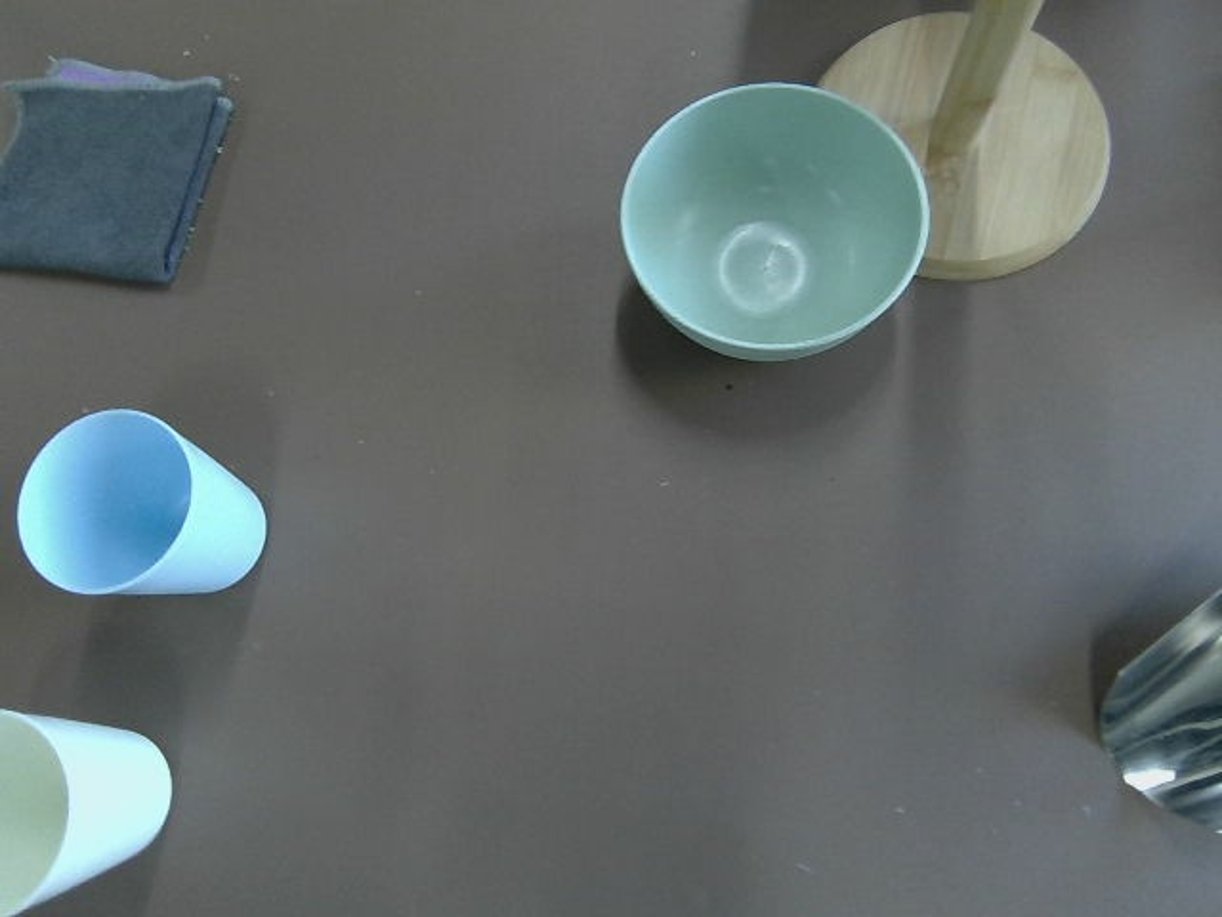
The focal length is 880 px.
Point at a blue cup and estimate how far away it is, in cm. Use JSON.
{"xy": [128, 511], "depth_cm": 42.6}
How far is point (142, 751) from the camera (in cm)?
39.6
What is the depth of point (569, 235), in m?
0.472
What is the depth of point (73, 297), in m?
0.486
